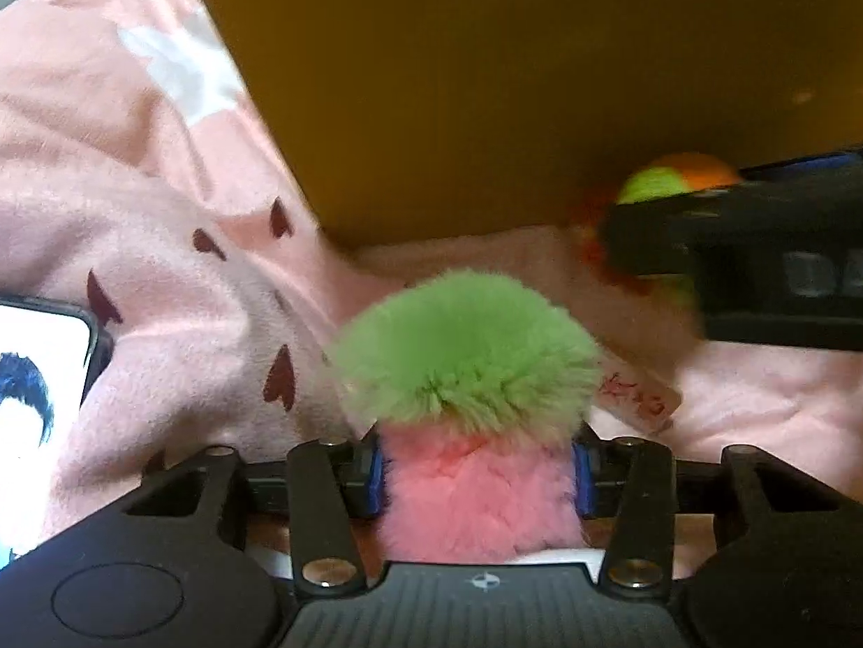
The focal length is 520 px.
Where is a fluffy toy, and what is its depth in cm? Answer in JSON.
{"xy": [475, 379], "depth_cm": 10.4}
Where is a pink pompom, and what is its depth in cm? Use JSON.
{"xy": [468, 500], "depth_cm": 9.6}
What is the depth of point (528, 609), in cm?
5.4
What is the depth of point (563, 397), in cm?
10.6
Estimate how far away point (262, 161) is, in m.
0.196
